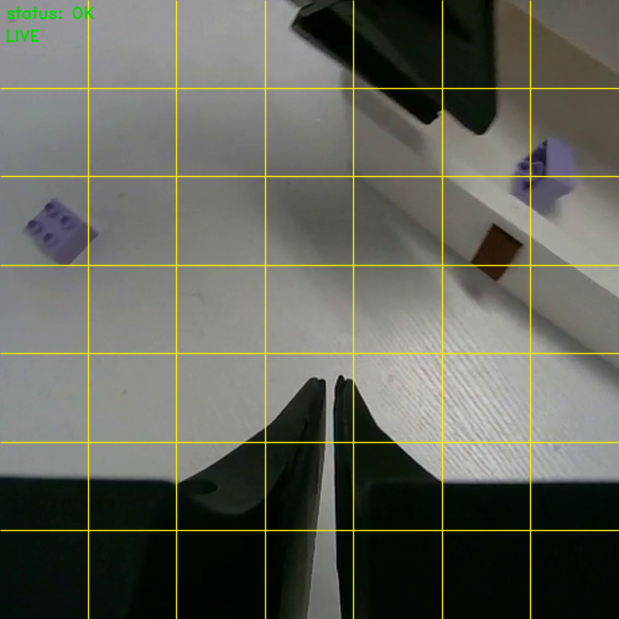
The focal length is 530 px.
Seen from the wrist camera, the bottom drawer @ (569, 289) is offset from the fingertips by 0.124 m right.
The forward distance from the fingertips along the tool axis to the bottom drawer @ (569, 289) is 0.121 m.
